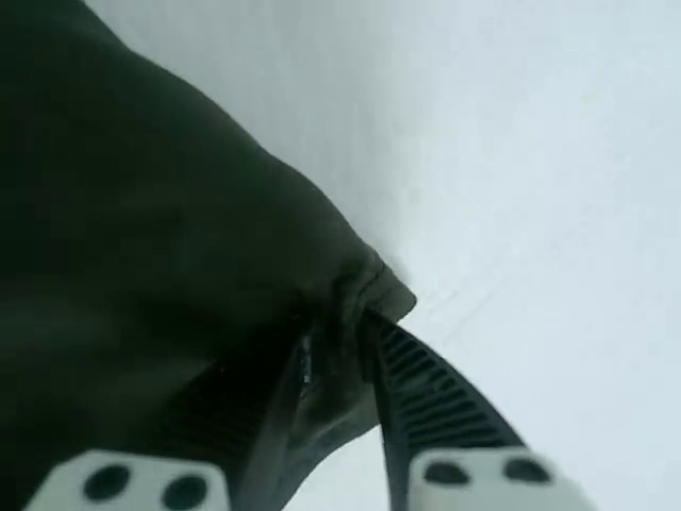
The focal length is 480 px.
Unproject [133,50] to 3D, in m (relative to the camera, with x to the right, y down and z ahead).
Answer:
(-0.048, -0.046, 0.107)

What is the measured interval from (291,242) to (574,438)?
120 millimetres

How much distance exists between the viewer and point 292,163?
12.0 centimetres

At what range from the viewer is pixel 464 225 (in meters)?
0.133

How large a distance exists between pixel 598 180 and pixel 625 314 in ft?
0.152

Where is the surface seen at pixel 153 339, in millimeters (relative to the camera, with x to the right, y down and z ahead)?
(-52, 22, 128)

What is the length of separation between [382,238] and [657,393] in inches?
4.50

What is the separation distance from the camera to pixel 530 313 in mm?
146

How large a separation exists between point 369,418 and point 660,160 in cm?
11.1

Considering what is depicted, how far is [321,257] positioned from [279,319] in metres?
0.022

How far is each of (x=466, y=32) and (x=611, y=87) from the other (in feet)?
0.140

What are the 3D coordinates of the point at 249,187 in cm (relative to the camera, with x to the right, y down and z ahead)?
(-2.5, -1.7, 12.0)

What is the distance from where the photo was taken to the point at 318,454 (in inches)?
5.66

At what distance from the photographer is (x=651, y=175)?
136 mm

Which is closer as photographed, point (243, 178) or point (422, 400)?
point (422, 400)

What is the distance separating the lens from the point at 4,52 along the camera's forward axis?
101mm

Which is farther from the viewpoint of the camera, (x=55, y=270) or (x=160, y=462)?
(x=55, y=270)

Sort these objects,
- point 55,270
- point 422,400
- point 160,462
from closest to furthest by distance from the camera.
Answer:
point 160,462
point 422,400
point 55,270

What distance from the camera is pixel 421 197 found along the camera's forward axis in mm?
128

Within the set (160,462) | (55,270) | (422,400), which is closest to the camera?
(160,462)

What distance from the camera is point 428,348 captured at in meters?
0.112

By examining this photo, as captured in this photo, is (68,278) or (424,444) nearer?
(424,444)

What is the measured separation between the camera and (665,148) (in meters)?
0.134
